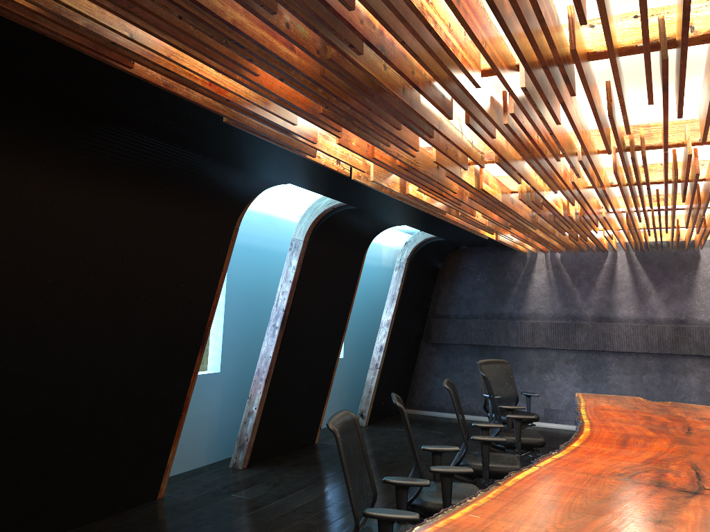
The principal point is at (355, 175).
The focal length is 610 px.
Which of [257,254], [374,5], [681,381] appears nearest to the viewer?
[374,5]

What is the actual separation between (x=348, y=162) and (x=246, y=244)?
162 inches

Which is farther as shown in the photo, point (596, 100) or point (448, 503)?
point (448, 503)

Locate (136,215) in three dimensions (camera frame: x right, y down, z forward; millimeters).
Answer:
(-1804, 339, 5031)

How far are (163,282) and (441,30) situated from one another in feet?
12.9

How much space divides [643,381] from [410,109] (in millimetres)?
8574

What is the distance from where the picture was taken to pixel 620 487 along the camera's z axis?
3.71 meters

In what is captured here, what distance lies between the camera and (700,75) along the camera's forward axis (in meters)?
4.41

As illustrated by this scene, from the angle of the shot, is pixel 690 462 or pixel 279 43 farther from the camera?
pixel 690 462

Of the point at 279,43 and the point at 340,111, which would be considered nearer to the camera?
the point at 279,43

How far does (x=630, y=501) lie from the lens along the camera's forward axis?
3.44 metres

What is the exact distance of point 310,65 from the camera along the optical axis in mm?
2903

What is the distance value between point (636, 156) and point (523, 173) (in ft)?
2.72

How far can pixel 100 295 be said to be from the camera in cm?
486

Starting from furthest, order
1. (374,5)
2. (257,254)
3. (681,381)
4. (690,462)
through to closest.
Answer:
1. (681,381)
2. (257,254)
3. (690,462)
4. (374,5)

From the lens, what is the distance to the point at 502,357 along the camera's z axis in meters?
10.8

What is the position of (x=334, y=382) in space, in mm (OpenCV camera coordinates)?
(-341, 3455, 10133)

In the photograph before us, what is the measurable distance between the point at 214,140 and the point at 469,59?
2.31 meters

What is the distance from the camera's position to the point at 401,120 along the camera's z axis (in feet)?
11.5

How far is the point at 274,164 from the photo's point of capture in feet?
17.0

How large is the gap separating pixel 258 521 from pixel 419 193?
327cm

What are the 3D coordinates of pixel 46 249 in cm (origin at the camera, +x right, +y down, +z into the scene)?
(-222, 54, 437)

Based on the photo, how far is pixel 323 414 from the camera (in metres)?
8.62
